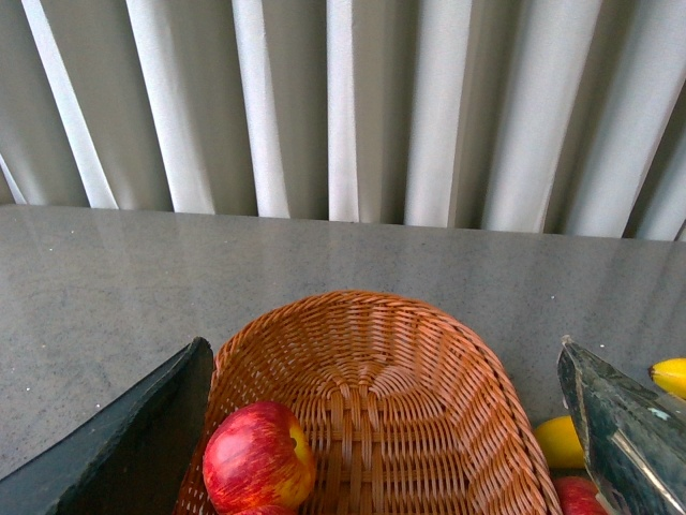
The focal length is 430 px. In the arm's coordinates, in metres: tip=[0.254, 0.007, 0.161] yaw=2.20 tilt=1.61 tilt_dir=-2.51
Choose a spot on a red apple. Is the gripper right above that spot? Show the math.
Red apple: pixel (256, 459)
Spot straight below the gripper: below the picture
Gap right in the picture ≈ -0.056 m
Gap up in the picture ≈ 0.086 m
Picture right, in the arm's axes = (cos(yaw), sin(yaw)) = (cos(2.20), sin(2.20)) = (-0.589, 0.808)
Picture up, in the arm's axes = (-sin(yaw), cos(yaw)) = (-0.808, -0.589)
Move = gap right × picture right + gap up × picture up = -0.056 × (-0.589, 0.808) + 0.086 × (-0.808, -0.589) = (-0.037, -0.096) m
Goal = tip + move = (0.254, 0.007) + (-0.037, -0.096) = (0.217, -0.089) m
Distance to move = √((-0.037)² + (-0.096)²) = 0.103 m
Lined up (within 0.02 m)? 0.103 ≥ 0.02, so no
